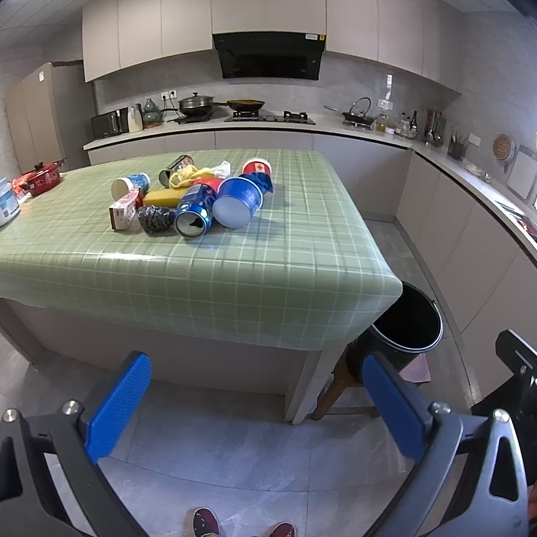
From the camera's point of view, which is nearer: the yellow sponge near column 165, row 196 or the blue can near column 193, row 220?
blue can

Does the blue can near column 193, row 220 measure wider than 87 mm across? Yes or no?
no

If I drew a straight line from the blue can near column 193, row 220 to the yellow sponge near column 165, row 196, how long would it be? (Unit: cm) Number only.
16.8

